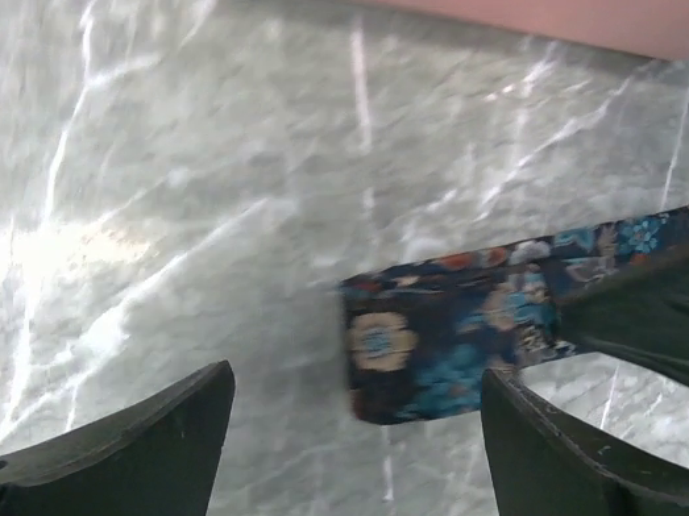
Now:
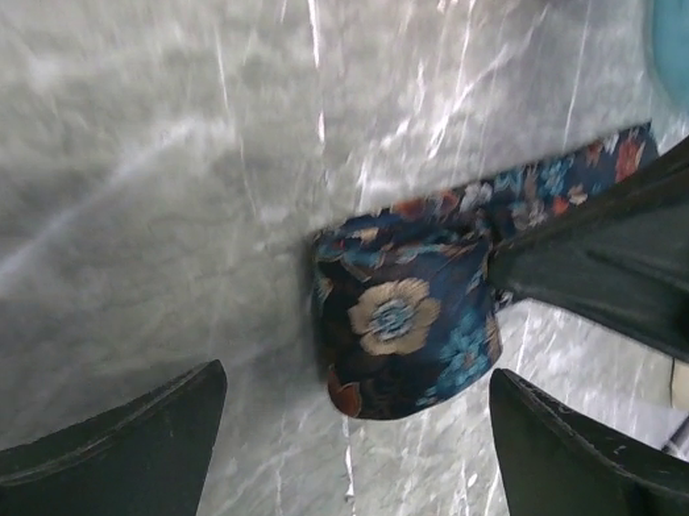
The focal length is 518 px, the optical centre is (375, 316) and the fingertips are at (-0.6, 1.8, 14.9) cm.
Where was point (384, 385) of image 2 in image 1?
[371, 394]
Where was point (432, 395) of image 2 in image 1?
[413, 411]
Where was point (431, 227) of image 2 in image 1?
[473, 276]
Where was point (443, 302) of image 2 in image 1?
[422, 335]
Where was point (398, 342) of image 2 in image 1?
[378, 361]
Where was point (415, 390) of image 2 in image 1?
[393, 403]
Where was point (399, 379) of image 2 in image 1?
[382, 392]
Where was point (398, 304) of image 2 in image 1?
[378, 331]
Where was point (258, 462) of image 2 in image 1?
[302, 447]
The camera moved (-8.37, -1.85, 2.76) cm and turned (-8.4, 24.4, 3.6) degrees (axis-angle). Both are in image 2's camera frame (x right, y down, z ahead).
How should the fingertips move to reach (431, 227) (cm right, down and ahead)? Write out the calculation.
Same point in image 1: (473, 276)
Lens distortion: small
Corrected for the turn = (473, 276) rotated by (8.4, -24.4, -3.6) degrees = (243, 197)
Parallax in x = 243 − 431 = -188 px
Pixels from centre = 243 − 375 = -132 px
Depth = (focal length × move right − pixels from centre × move ahead) ÷ parallax = (518 × (-8.37) − (-132) × 2.76) ÷ (-188) = (-4335.66 − (-364.32)) ÷ (-188) = -3971.34 ÷ (-188) = 21.1 cm
Right of the camera = (x − centre x) × depth ÷ focal length = (431 − 375) × 21.1 ÷ 518 = 2.3 cm
Down from the camera = (y − centre y) × depth ÷ focal length = (227 − 316) × 21.1 ÷ 518 = -3.6 cm
From the fingertips = (right, down, depth) − fingertips = (2.3, -3.6, 21.1) − (-0.6, 1.8, 14.9) = (2.9, -5.4, 6.2) cm
If I closed now, would that point be between the fingertips? no
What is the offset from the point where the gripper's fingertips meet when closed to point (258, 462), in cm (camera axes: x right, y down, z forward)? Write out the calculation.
Same point in image 1: (302, 447)
Lens distortion: small
Corrected for the turn = (302, 447) rotated by (8.4, -24.4, -3.6) degrees = (60, 395)
Parallax in x = 60 − 258 = -198 px
Pixels from centre = 60 − 375 = -315 px
Depth = (focal length × move right − pixels from centre × move ahead) ÷ parallax = (518 × (-8.37) − (-315) × 2.76) ÷ (-198) = (-4335.66 − (-869.4)) ÷ (-198) = -3466.26 ÷ (-198) = 17.5 cm
Right of the camera = (x − centre x) × depth ÷ focal length = (258 − 375) × 17.5 ÷ 518 = -4.0 cm
Down from the camera = (y − centre y) × depth ÷ focal length = (462 − 316) × 17.5 ÷ 518 = 4.9 cm
From the fingertips = (right, down, depth) − fingertips = (-4.0, 4.9, 17.5) − (-0.6, 1.8, 14.9) = (-3.4, 3.1, 2.6) cm
If I closed now, would that point be between the fingertips? no
